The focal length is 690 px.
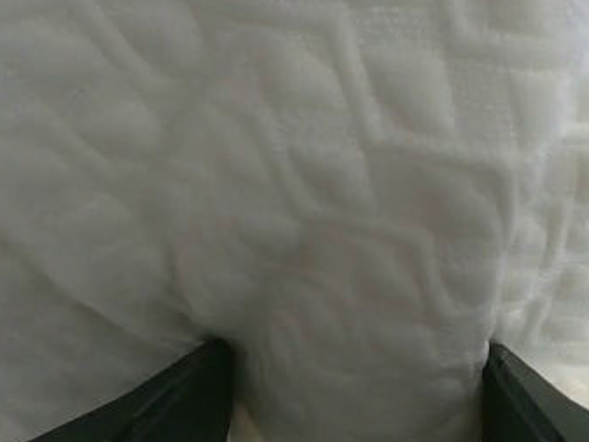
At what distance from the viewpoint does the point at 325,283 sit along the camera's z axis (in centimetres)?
11.6

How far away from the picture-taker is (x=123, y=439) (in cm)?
9.3

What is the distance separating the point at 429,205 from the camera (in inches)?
4.17

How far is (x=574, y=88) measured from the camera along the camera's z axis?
4.05 inches

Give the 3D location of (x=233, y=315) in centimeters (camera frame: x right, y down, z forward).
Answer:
(-1.1, 1.7, 12.5)

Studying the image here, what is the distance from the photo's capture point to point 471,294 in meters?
0.11

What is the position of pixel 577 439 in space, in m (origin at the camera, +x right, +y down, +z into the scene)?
(0.037, 0.029, 0.085)

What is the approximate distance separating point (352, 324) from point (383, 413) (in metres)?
0.02

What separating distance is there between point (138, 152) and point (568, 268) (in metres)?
0.08

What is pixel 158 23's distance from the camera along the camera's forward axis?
0.335 feet

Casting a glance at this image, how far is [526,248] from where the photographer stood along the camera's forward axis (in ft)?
0.39

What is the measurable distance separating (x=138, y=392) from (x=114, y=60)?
0.05 metres

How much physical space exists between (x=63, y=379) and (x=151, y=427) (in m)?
0.04

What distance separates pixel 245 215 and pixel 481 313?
0.04 m

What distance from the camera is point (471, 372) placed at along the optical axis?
0.12 m

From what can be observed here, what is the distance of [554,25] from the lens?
0.314ft

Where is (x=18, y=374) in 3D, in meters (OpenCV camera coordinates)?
(-0.049, 0.028, 0.127)
